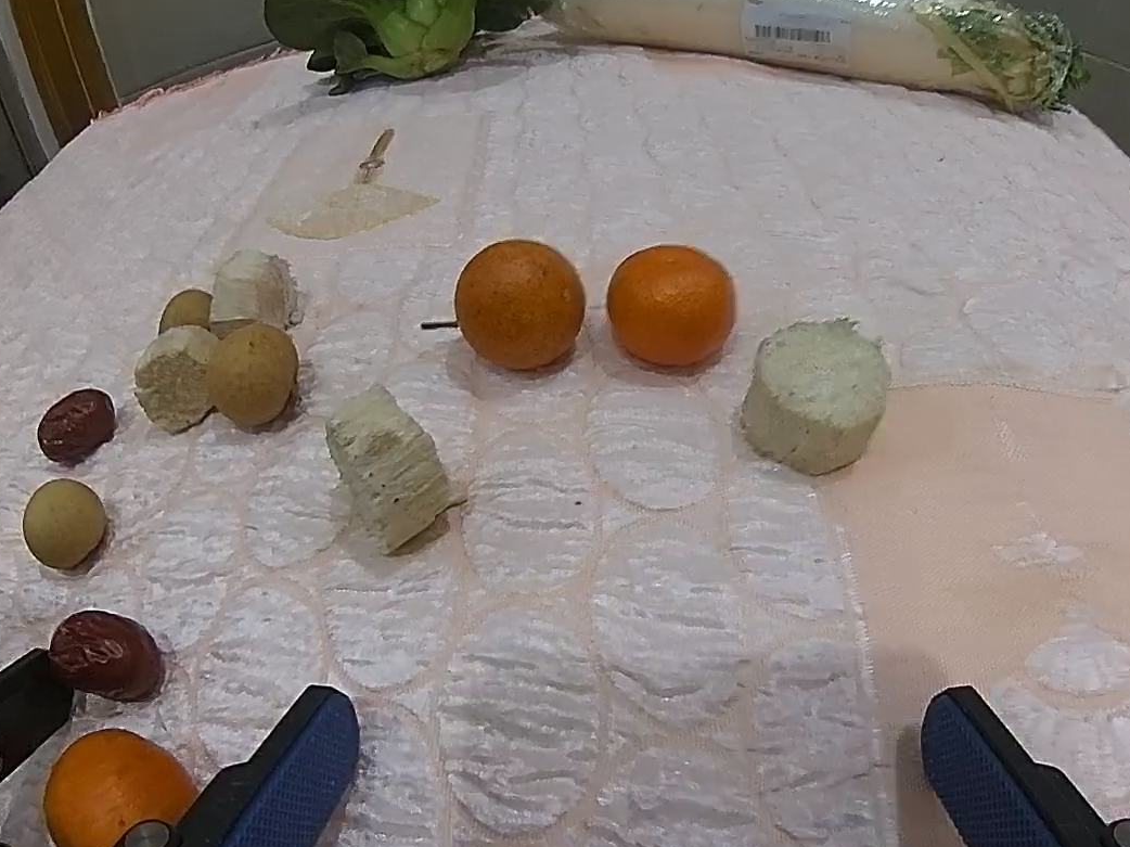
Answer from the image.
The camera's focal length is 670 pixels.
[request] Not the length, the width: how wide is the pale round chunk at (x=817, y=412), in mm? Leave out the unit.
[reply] 31
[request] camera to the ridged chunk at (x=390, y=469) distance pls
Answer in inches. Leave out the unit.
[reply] 4.8
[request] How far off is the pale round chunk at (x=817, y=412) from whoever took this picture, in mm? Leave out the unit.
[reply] 137
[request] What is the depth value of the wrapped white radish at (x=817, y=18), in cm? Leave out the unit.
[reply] 28.1
